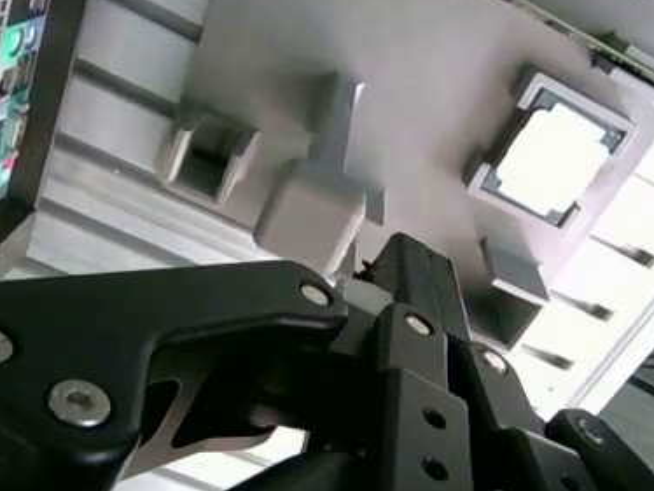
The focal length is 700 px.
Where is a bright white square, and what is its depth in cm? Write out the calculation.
Pixel: (555, 159)
Endpoints: (524, 204), (581, 116)
Apparent span = sqrt((581 - 524)^2 + (204 - 116)^2) = 105 px
True span ≈ 4.8 cm
Depth = focal length * true span / apparent span = 700 * 4.8 / 105 = 32.0 cm
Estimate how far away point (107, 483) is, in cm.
7.2
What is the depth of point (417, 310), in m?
0.131
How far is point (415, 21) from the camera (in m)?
0.314
